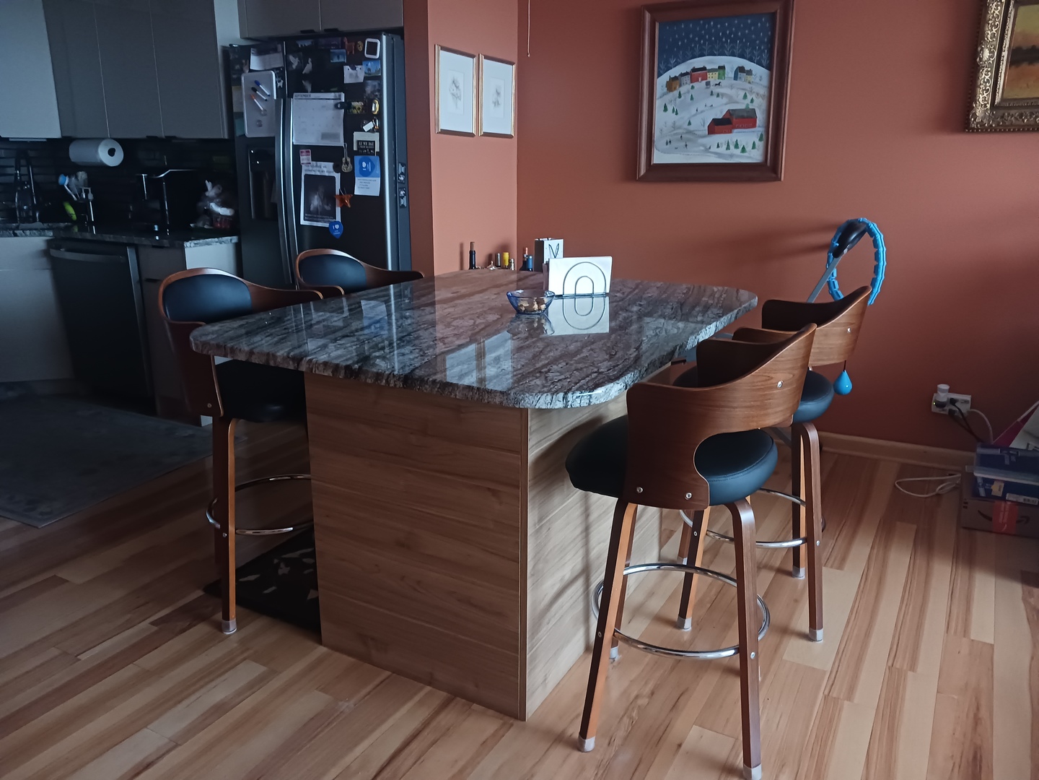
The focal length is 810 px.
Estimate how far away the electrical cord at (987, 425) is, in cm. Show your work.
Edges: (973, 408), (992, 443)
Actual size ≈ 16.5 cm
Size in the image = √((992 - 973)² + (443 - 408)²) = 40 px
Depth = focal length · actual size / size in the image = 810 · 16.5 / 40 = 334.1 cm
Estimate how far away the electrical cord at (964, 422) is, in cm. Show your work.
Edges: (945, 404), (984, 440)
Actual size ≈ 22.2 cm
Size in the image = √((984 - 945)² + (440 - 404)²) = 53 px
Depth = focal length · actual size / size in the image = 810 · 22.2 / 53 = 339.3 cm
